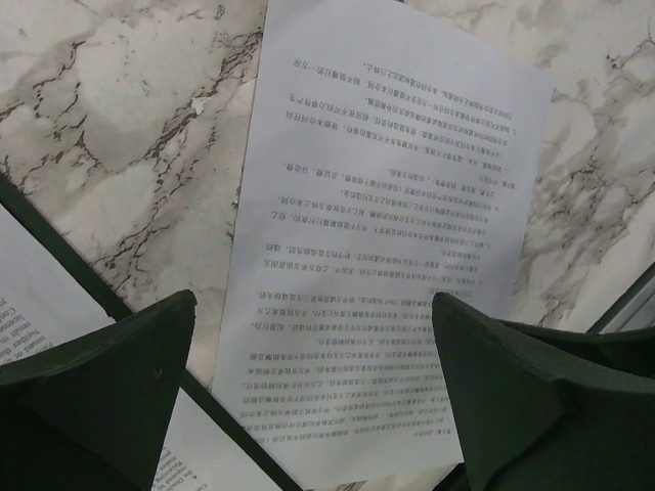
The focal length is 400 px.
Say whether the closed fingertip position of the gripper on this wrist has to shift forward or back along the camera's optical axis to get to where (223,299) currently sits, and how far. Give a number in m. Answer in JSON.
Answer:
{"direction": "forward", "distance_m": 0.061}

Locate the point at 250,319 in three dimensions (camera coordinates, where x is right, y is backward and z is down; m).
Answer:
(-0.044, -0.218, 0.038)

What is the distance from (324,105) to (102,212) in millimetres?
122

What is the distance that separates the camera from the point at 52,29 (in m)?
0.161

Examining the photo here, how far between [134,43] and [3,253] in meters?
0.105

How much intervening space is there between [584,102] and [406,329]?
220 mm

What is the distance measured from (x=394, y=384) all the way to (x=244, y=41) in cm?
22.1

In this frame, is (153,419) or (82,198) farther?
(82,198)

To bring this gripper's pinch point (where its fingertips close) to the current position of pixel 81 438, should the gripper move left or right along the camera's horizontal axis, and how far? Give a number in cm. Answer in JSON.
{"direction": "left", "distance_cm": 4.4}

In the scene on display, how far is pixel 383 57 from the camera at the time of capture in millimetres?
224

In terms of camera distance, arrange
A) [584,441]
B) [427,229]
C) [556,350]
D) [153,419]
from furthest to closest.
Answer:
[427,229] → [153,419] → [556,350] → [584,441]

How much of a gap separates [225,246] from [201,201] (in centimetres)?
2.6

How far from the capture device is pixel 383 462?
0.909ft

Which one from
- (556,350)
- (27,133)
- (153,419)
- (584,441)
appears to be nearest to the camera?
(584,441)

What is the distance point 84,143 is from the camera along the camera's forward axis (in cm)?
17.2

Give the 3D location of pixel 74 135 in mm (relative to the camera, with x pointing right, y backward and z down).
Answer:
(-110, -170, -49)

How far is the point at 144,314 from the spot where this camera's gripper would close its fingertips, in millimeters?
57

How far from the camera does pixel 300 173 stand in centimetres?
21.5

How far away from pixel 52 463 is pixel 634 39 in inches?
16.78

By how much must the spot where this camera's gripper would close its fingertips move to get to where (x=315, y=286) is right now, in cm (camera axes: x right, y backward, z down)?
(-0.2, -8.1, 0.2)

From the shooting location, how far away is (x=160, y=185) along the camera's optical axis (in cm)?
18.8

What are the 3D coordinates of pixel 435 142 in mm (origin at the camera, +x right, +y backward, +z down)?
(65, -249, -67)

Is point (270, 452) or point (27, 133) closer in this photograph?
point (27, 133)

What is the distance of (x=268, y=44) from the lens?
7.76 inches

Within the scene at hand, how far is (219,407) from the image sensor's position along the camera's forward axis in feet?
0.716

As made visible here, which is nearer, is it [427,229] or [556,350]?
[556,350]

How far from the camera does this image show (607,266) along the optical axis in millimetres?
348
